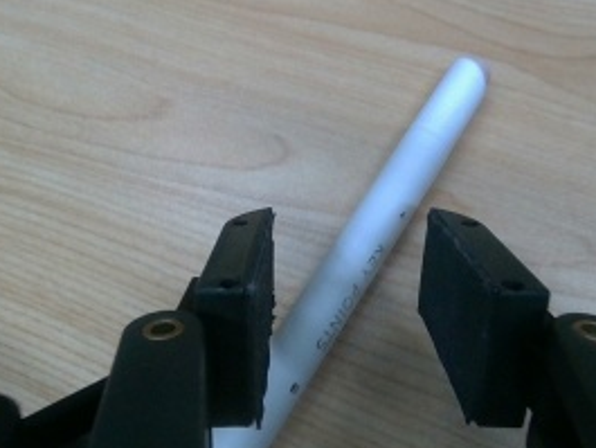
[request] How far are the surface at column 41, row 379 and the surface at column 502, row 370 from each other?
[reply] Roughly 10.6 centimetres in a straight line.
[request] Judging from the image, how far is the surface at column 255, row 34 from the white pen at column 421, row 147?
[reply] Roughly 7.0 centimetres.
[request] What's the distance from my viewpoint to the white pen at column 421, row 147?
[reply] Roughly 12.8 centimetres.
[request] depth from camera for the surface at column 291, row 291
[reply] 12.3 centimetres or so.
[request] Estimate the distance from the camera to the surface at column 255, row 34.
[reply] Depth: 15.9 centimetres.
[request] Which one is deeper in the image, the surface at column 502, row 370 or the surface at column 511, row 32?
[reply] The more distant is the surface at column 511, row 32.
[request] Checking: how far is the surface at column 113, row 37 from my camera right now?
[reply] Depth: 16.5 centimetres.
